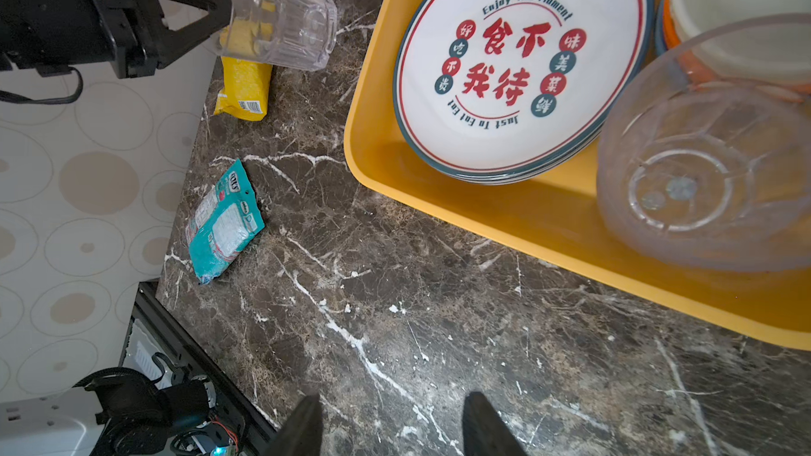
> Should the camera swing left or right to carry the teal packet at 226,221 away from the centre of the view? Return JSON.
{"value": "right"}
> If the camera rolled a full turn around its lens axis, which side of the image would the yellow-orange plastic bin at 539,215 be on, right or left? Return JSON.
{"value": "right"}
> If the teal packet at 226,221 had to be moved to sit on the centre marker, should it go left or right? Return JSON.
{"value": "right"}
